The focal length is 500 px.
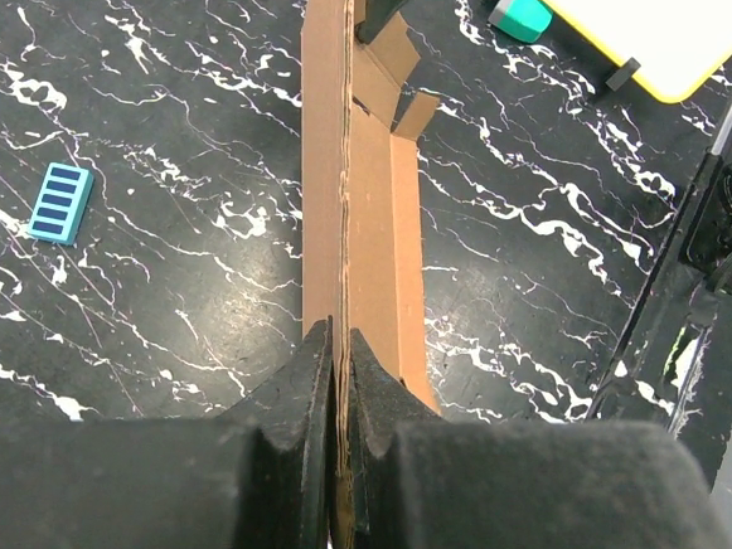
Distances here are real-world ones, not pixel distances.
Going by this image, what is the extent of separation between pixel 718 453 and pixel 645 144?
11.51 inches

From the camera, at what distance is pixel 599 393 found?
0.43m

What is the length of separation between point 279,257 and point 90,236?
145 mm

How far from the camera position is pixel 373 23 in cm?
30.5

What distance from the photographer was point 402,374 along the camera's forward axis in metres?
0.35

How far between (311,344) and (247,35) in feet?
1.29

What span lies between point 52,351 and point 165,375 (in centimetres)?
8.2

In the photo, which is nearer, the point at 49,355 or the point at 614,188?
the point at 49,355

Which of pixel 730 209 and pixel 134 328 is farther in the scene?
pixel 730 209

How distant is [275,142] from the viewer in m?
0.42

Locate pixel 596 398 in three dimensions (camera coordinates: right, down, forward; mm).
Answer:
(196, 106, 427)

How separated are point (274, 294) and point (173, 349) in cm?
8.6

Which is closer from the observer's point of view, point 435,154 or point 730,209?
point 435,154

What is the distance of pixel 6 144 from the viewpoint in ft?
1.21

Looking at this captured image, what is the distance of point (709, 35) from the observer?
0.46 m

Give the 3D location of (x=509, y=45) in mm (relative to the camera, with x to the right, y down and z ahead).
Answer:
(141, -224, 488)

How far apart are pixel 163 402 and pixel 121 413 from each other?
3.0 centimetres

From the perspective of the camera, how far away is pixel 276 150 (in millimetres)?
414

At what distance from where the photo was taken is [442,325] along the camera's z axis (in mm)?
411

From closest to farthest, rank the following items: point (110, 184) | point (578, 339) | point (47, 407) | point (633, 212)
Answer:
point (47, 407), point (110, 184), point (578, 339), point (633, 212)

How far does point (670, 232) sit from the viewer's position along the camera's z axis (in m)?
0.48

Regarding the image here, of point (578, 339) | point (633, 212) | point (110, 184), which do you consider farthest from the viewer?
point (633, 212)

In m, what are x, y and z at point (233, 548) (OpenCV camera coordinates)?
(-0.009, 0.019, 0.033)
